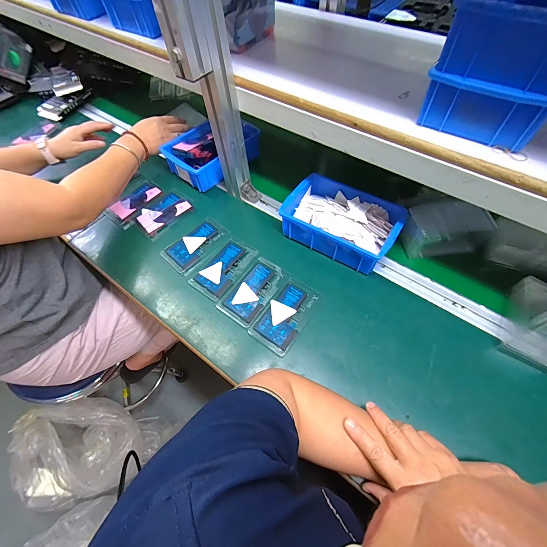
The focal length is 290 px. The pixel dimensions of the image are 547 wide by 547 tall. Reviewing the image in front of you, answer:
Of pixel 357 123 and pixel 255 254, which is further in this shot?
pixel 255 254

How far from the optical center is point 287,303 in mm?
484

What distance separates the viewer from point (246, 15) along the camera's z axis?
1.514 ft

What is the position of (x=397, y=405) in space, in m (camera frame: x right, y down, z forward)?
(0.175, 0.186, 0.403)

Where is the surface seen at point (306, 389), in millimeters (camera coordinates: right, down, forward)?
(42, 146, 359)

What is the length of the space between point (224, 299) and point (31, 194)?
333 millimetres

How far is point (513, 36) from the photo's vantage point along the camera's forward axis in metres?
0.26

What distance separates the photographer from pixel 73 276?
23.14 inches

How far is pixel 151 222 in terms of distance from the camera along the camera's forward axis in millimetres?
590

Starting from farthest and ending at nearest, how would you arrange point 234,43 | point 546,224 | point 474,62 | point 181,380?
1. point 181,380
2. point 234,43
3. point 546,224
4. point 474,62

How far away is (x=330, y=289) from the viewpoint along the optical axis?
49.7 cm

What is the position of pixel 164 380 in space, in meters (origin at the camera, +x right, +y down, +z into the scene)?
(-0.416, 0.406, 1.089)

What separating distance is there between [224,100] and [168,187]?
0.846ft

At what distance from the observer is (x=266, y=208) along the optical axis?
60.9 centimetres

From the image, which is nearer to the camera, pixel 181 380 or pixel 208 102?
pixel 208 102

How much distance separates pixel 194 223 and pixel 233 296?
194 mm

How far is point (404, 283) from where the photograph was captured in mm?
507

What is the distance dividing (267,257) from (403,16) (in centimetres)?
60.2

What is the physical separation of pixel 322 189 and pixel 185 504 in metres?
0.55

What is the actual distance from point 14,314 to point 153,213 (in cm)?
30.0

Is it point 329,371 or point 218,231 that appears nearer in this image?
point 329,371

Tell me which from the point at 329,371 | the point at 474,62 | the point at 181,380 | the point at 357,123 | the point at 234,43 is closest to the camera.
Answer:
the point at 474,62

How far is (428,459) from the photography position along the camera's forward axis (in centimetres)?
30.7
